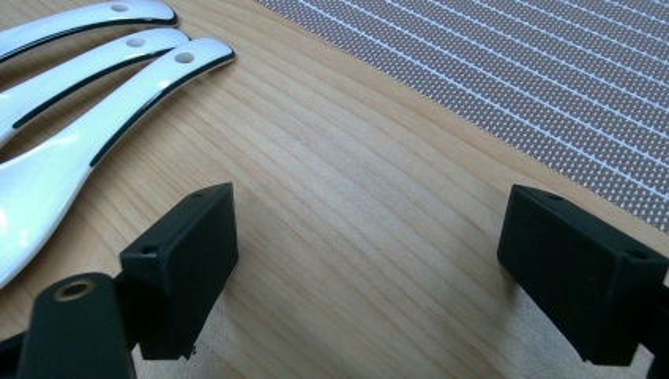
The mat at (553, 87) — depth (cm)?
roughly 13.1 centimeters
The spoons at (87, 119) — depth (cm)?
roughly 10.9 centimeters
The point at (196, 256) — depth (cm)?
roughly 6.9 centimeters
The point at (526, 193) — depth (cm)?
roughly 8.1 centimeters
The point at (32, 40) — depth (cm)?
roughly 12.7 centimeters
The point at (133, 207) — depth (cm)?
roughly 10.9 centimeters
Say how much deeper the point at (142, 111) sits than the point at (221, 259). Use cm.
roughly 3.3 centimeters
